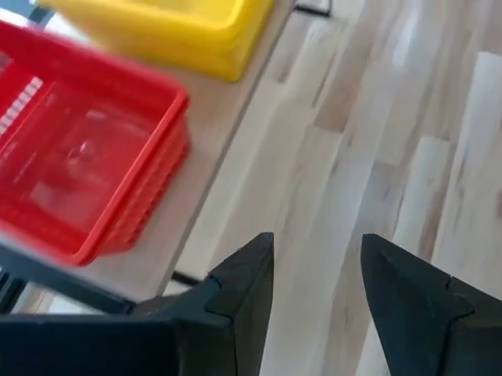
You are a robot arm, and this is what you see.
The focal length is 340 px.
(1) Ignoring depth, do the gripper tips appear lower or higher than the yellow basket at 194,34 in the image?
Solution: The gripper tips are lower in the image.
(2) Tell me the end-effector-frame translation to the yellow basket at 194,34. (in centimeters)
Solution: Shift 7.7cm left, 7.7cm up and 15.2cm forward.
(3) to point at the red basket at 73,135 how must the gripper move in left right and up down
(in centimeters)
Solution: 17.8cm left and 0.8cm up should do it.
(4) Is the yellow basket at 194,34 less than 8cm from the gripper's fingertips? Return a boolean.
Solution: False
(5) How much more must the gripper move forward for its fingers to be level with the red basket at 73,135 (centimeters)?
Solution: That'd be 15.7cm.
